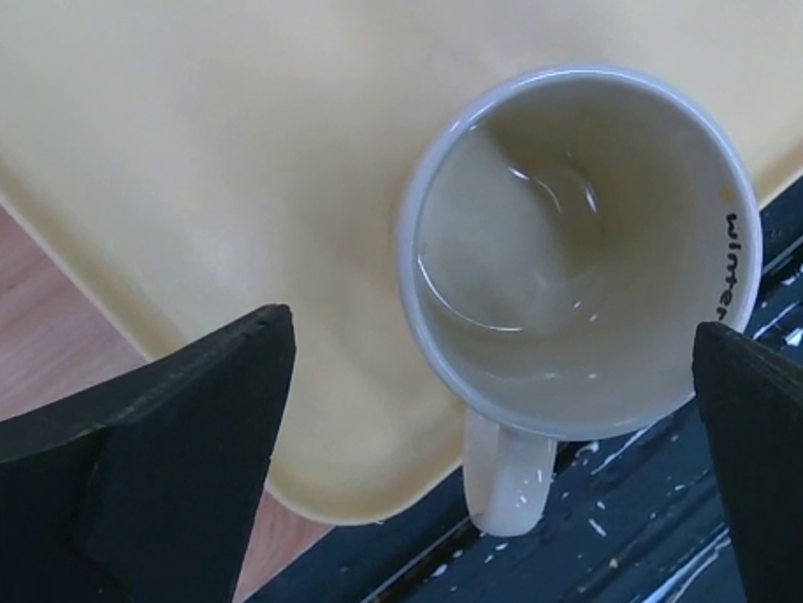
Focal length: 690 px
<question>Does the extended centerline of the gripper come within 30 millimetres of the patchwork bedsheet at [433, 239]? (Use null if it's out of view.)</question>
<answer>null</answer>
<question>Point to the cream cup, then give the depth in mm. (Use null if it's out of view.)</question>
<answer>[577, 252], 238 millimetres</answer>
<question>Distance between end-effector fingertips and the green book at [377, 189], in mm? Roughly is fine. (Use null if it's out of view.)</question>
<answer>null</answer>
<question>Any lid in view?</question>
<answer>No</answer>
